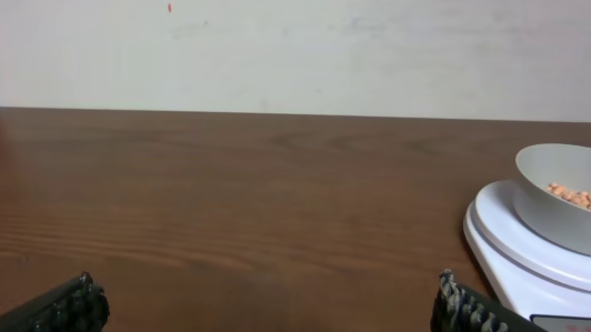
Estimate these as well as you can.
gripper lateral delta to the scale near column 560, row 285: 21.7 cm right.
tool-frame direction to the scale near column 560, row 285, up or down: Down.
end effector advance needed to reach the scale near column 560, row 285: 13.5 cm.
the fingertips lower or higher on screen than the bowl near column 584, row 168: Lower.
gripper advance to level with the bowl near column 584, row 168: 23.1 cm.
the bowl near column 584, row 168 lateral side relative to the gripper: Right.
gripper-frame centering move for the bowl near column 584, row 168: 29.0 cm right / 6.9 cm down.
